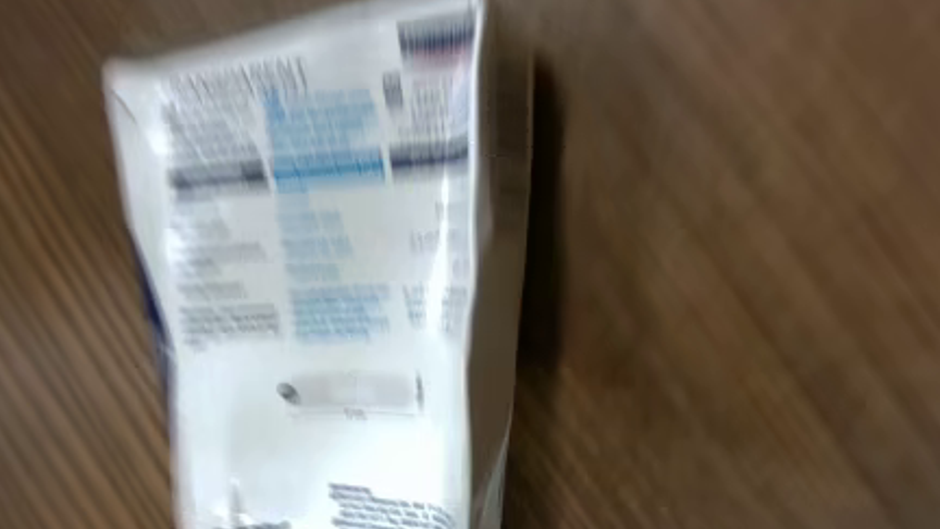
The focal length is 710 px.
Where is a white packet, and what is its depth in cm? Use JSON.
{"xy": [325, 136], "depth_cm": 10.9}
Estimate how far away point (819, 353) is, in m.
0.115
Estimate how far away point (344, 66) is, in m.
0.105
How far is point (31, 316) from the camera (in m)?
0.180
